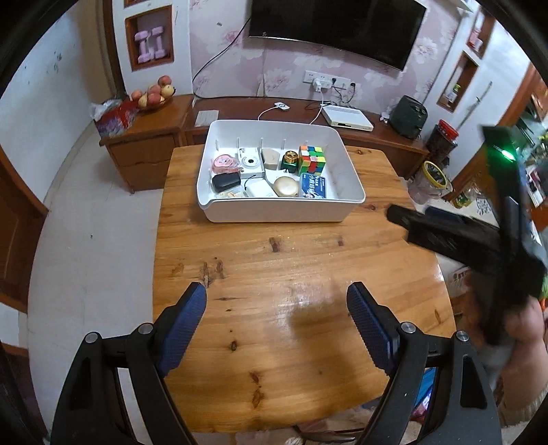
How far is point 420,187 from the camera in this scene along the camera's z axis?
4.296 feet

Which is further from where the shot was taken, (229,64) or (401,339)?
(229,64)

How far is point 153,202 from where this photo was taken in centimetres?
111.9

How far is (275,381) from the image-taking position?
0.267m

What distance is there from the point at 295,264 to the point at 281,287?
0.049 meters

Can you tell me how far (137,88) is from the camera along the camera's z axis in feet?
2.766

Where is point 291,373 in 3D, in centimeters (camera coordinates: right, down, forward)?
(2.7, 22.9, 27.7)

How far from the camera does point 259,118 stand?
3.481 ft

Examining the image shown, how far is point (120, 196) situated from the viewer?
43.58 inches

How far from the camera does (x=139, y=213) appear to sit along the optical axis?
107.1 cm

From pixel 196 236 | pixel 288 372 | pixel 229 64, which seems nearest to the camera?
pixel 288 372

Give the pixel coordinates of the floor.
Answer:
[92, 240]

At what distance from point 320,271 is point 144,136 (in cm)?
97.8

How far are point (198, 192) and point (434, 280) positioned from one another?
548 millimetres

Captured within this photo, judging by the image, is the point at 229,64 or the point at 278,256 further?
the point at 229,64

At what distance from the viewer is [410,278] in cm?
38.5

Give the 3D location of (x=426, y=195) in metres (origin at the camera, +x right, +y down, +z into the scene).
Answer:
(1.166, -0.260, 1.300)

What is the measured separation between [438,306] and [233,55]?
1464mm
